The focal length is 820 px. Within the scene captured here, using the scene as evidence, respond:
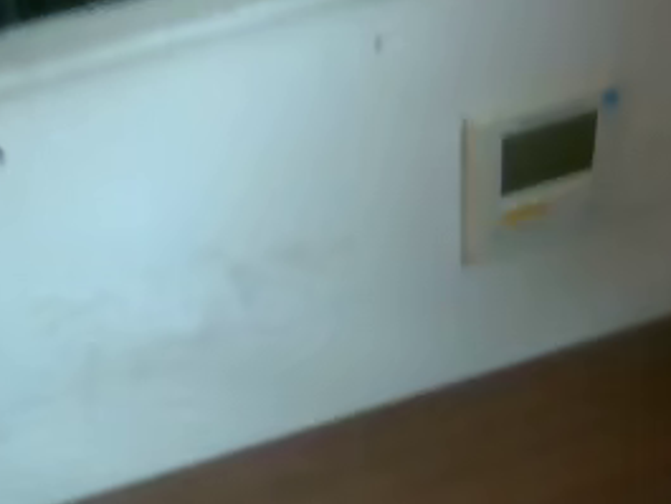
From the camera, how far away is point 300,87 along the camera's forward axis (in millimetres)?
593

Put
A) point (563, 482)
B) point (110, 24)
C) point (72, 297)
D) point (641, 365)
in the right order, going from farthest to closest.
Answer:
point (641, 365)
point (563, 482)
point (72, 297)
point (110, 24)

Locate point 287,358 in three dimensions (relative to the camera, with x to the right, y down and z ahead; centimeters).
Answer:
(-4.3, 9.1, 70.3)

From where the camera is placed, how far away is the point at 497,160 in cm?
67.7

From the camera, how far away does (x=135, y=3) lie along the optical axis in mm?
554

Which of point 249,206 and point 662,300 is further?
point 662,300

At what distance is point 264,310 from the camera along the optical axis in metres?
0.670

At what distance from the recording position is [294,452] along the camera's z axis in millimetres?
728

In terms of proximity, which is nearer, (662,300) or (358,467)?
(358,467)

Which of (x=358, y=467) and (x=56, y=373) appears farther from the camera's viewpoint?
(x=358, y=467)

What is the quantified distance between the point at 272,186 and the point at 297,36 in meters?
0.109

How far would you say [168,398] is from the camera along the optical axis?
67.7 centimetres

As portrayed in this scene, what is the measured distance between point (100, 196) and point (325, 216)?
0.176 m

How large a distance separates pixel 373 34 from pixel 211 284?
218 mm

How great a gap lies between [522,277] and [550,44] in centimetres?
20.4

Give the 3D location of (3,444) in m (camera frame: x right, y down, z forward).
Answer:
(-0.273, 0.159, 0.636)

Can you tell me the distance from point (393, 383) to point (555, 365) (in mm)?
154

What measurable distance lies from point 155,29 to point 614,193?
1.365 ft

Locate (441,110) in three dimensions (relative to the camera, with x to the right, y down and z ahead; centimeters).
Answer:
(7.5, -10.5, 64.5)

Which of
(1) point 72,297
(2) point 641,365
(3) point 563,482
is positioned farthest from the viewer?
(2) point 641,365

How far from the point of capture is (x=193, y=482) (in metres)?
0.705

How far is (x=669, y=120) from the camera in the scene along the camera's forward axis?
0.731m

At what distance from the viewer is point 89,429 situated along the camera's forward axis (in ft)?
2.167
